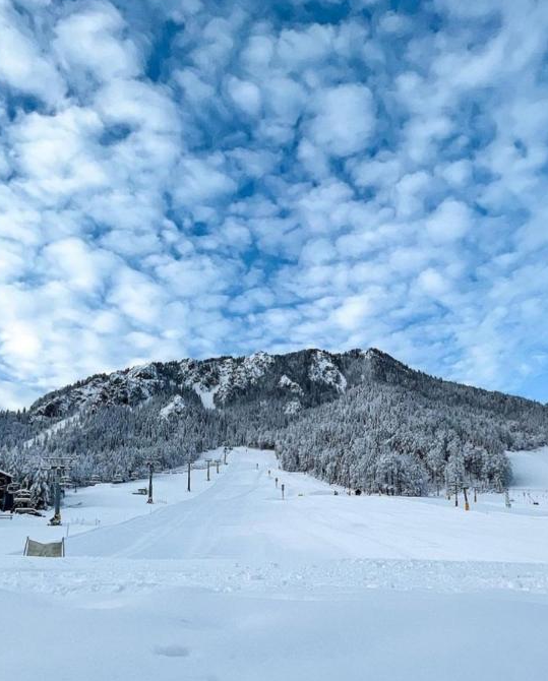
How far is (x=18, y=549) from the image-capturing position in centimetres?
2265

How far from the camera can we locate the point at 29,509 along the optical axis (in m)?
49.4

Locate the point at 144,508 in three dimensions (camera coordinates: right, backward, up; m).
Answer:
(-13.44, -55.11, -17.40)

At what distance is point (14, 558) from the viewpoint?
678 inches

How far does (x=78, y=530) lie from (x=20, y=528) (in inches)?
220

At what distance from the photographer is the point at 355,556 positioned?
2290cm

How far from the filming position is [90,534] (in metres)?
28.2

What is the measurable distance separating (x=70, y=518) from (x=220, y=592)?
122 feet

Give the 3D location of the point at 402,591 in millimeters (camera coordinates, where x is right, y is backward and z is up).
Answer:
(2664, -10818, -5130)

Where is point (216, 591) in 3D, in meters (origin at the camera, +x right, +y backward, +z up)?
(-1.15, -10.73, -5.02)

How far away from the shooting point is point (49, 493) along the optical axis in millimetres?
57190

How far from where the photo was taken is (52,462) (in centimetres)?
4536

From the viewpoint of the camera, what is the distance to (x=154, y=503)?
61.7m

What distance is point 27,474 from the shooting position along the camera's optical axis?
73574 mm
